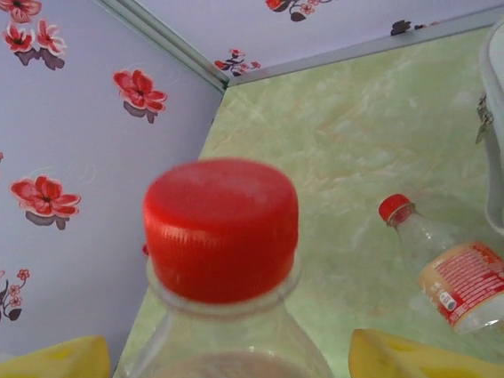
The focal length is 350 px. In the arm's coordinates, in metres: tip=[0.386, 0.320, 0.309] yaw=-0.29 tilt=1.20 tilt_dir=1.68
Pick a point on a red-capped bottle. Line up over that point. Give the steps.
Red-capped bottle: pixel (228, 360)
Spot straight below the gripper: (228, 349)
Offset right in the picture ≈ 0.000 m
Offset up in the picture ≈ -0.003 m
Picture right, in the arm's axes = (cos(yaw), sin(yaw)) = (cos(-0.29), sin(-0.29)) = (0.958, -0.286)
Picture up, in the arm's axes = (-sin(yaw), cos(yaw)) = (0.286, 0.958)
Move = offset right × picture right + offset up × picture up = 0.000 × (0.958, -0.286) + (-0.003) × (0.286, 0.958) = (-0.001, -0.003) m
Target = tip + move = (0.386, 0.320) + (-0.001, -0.003) = (0.385, 0.317) m
Length of the move = √((-0.001)² + (-0.003)²) = 0.003 m
Lined up already (within 0.02 m)? 0.003 < 0.02, so yes
